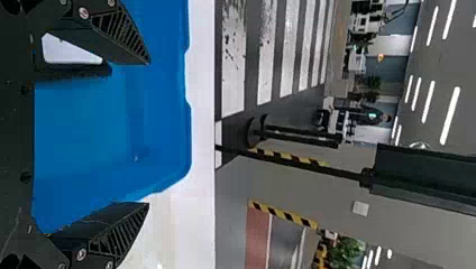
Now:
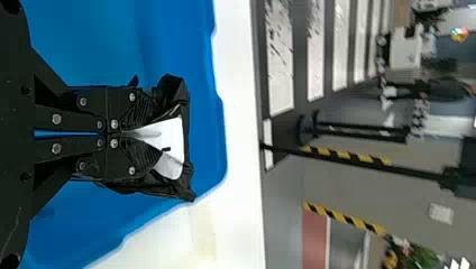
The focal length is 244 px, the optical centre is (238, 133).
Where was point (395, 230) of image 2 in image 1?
[326, 224]
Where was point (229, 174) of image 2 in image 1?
[191, 172]
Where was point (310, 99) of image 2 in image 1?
[259, 103]
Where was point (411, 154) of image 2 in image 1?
[342, 157]
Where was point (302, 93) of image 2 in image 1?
[252, 97]
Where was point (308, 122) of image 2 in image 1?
[256, 125]
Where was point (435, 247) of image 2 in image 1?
[356, 238]
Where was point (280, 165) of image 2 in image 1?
[228, 164]
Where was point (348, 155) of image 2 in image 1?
[290, 156]
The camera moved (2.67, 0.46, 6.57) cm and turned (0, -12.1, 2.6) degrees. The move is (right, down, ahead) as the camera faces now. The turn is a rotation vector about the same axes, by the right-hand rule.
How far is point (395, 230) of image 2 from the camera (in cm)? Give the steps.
In image 1: (326, 224)
Lens distortion: small
With the camera's turn undone = (326, 224) rotated by (0, 12.1, -2.6) degrees = (395, 228)
Disparity in y = 228 − 230 = -2 px, too small to triangulate
Depth ≈ 211.5 cm
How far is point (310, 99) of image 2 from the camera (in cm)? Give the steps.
In image 1: (259, 103)
Lens distortion: small
With the camera's turn undone = (259, 103) rotated by (0, 12.1, -2.6) degrees = (311, 100)
Disparity in x = 311 − 310 = 1 px, too small to triangulate
Depth ≈ 254.5 cm
